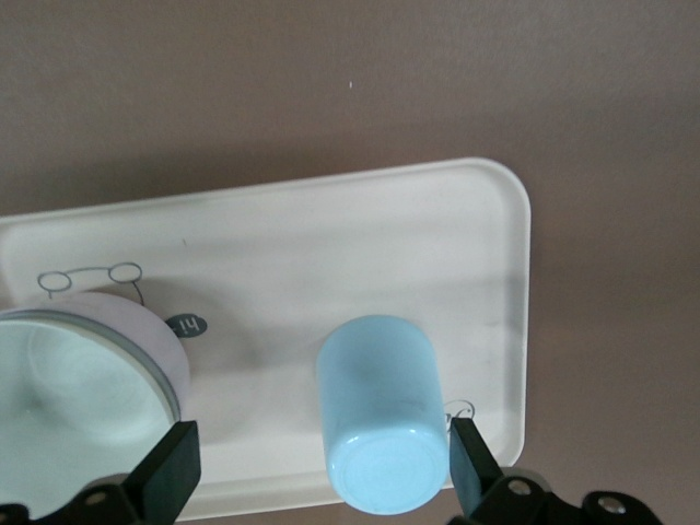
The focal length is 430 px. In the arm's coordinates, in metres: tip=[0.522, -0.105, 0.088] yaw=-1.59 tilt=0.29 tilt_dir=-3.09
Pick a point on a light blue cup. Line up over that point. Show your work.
Light blue cup: pixel (383, 415)
Where the gripper would land: (332, 315)
Error right in the image ≈ 0.023 m
Error up in the image ≈ -0.010 m
Image right, in the arm's axes = (cos(yaw), sin(yaw)) = (cos(-1.59), sin(-1.59)) = (-0.019, -1.000)
Image up, in the arm's axes = (-sin(yaw), cos(yaw)) = (1.000, -0.019)
Move = error right × image right + error up × image up = 0.023 × (-0.019, -1.000) + (-0.010) × (1.000, -0.019) = (-0.010, -0.023) m
Target = tip + move = (0.522, -0.105) + (-0.010, -0.023) = (0.512, -0.128) m
Distance to move = √((-0.010)² + (-0.023)²) = 0.025 m
Lined up already (within 0.02 m)? 0.025 ≥ 0.02, so no
